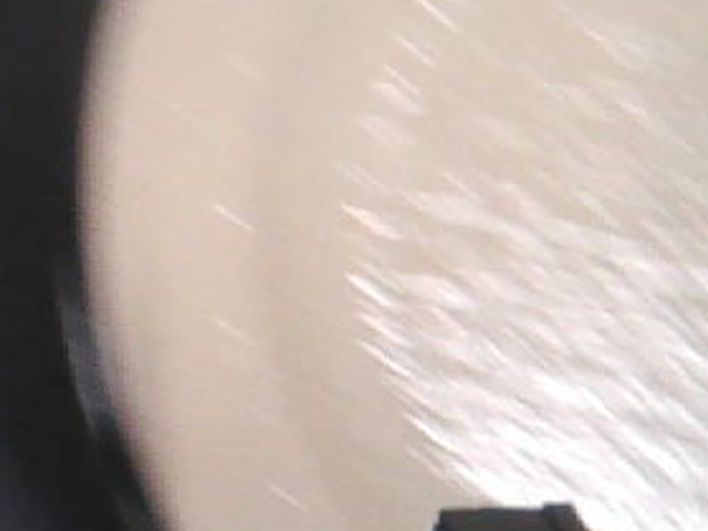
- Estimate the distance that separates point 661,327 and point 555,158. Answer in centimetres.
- 3.4 centimetres
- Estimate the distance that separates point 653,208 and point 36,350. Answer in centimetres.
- 11.2 centimetres
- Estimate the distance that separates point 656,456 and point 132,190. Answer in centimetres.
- 10.0 centimetres
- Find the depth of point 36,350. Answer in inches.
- 9.0 inches
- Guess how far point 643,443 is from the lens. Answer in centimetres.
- 22.3 centimetres
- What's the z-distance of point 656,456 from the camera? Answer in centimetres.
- 22.4 centimetres
